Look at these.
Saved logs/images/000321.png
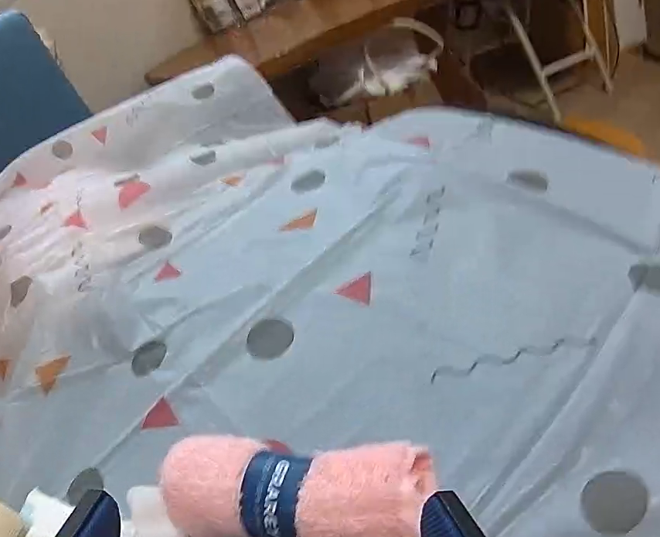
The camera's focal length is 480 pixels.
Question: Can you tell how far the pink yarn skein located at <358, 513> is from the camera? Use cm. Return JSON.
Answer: {"value_cm": 15.5}

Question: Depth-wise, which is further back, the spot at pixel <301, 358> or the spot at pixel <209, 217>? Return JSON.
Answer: {"value": "spot at pixel <209, 217>"}

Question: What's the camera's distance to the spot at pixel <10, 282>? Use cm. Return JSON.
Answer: {"value_cm": 36.9}

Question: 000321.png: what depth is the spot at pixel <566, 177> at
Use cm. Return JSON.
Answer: {"value_cm": 31.5}

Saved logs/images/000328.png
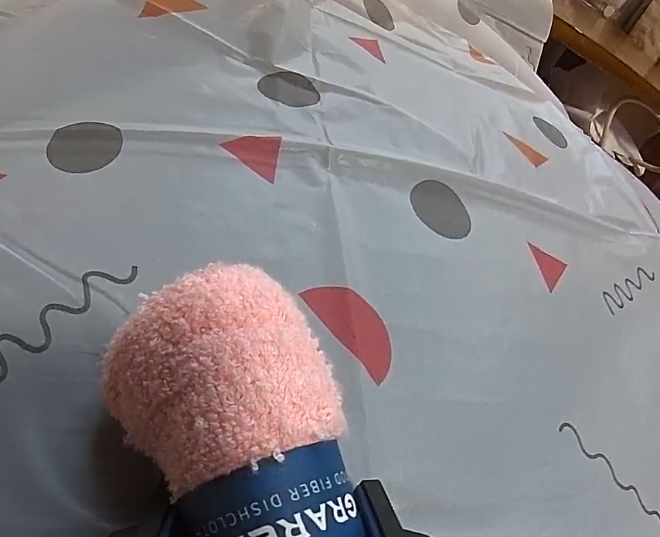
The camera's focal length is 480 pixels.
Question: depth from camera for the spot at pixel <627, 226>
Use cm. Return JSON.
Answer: {"value_cm": 27.8}

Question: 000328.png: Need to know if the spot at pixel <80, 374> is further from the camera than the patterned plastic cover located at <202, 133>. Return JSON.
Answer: {"value": false}

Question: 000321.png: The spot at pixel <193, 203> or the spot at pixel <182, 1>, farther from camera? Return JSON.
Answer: {"value": "spot at pixel <182, 1>"}

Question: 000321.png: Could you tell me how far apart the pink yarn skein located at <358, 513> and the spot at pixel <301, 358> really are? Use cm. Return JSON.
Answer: {"value_cm": 12.4}

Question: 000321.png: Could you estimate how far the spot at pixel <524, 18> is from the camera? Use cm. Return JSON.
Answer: {"value_cm": 147.9}

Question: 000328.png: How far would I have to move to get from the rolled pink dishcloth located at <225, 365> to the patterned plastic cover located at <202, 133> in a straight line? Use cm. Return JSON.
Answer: {"value_cm": 12.0}

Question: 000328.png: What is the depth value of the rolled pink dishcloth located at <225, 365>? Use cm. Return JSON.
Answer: {"value_cm": 10.2}

